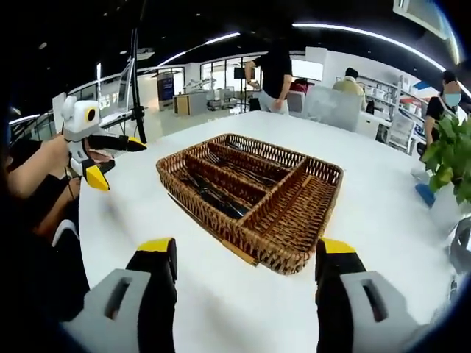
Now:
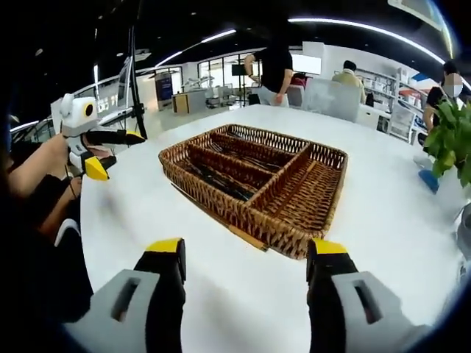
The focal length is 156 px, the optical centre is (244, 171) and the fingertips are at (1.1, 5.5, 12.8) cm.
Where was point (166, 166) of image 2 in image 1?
[163, 177]
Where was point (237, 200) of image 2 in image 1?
[230, 218]
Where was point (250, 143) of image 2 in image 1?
[247, 155]
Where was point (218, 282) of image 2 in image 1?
[216, 292]
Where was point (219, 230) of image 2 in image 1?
[213, 243]
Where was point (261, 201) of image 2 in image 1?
[254, 218]
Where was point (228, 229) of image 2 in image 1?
[221, 243]
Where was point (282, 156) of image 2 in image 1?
[278, 170]
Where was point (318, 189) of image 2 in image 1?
[311, 205]
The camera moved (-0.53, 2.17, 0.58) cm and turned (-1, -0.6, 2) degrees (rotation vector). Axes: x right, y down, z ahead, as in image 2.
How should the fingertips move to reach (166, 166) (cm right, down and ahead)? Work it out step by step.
In image 1: (163, 177)
Lens distortion: too large to triangulate
Estimated depth ≈ 29.3 cm
Right of the camera ≈ -15.9 cm
Down from the camera ≈ -1.0 cm
From the fingertips = (right, down, depth) - fingertips = (-15.9, -1.0, 29.3) - (1.1, 5.5, 12.8) = (-17.0, -6.5, 16.5) cm
Between the fingers? no
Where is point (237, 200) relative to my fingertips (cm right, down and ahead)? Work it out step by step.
In image 1: (230, 218)
Lens distortion: too large to triangulate
Estimated depth ≈ 18.4 cm
Right of the camera = (x - centre x) × depth / focal length = (237 - 244) × 18.4 / 156 = -0.8 cm
Down from the camera = (y - centre y) × depth / focal length = (200 - 171) × 18.4 / 156 = 3.4 cm
From the fingertips = (right, down, depth) - fingertips = (-0.8, 3.4, 18.4) - (1.1, 5.5, 12.8) = (-1.9, -2.1, 5.6) cm
Between the fingers? no
